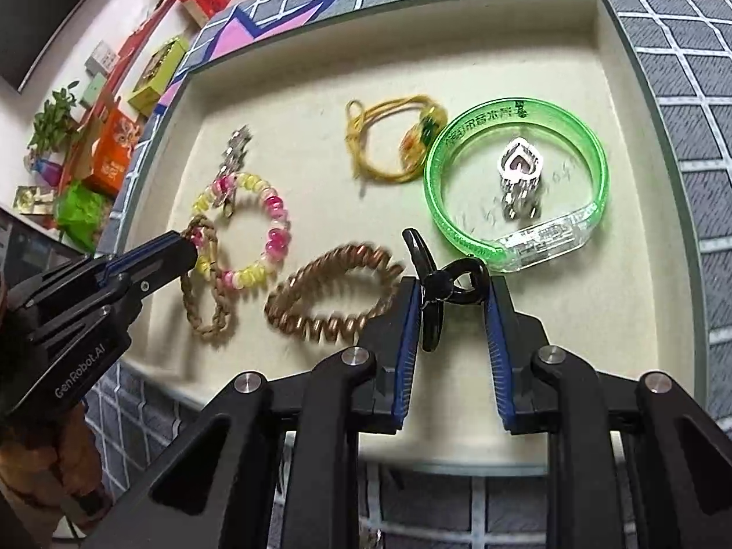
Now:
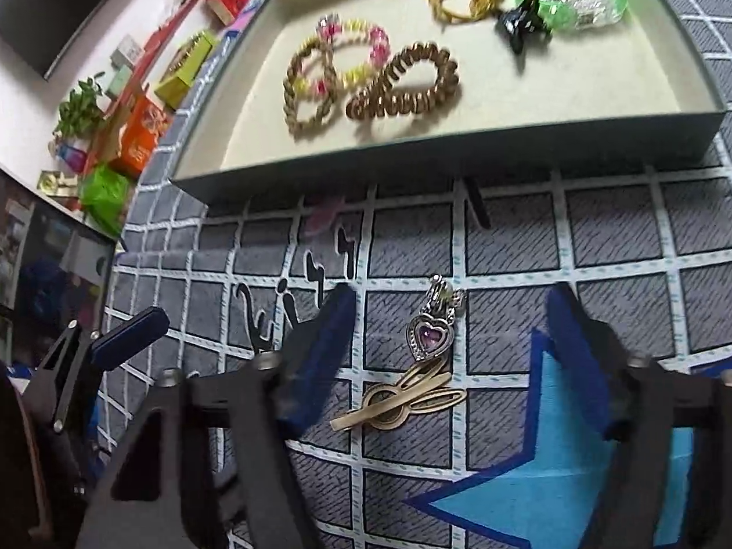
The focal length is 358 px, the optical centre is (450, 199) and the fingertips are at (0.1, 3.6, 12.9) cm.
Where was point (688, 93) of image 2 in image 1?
[674, 356]
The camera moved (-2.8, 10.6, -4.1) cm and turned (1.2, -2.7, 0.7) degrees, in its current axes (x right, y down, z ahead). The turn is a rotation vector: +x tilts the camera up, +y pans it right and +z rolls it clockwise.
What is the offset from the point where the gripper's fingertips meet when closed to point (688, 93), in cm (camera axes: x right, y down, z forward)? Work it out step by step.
Same point in image 1: (674, 356)
Lens distortion: too large to triangulate
Depth ≈ 13.6 cm
Right of the camera ≈ 11.3 cm
Down from the camera ≈ -5.0 cm
Offset = (right, down, depth) - fingertips = (11.3, -5.0, 13.6) - (0.1, 3.6, 12.9) = (11.2, -8.6, 0.7) cm
Is that point where the fingertips would close? no
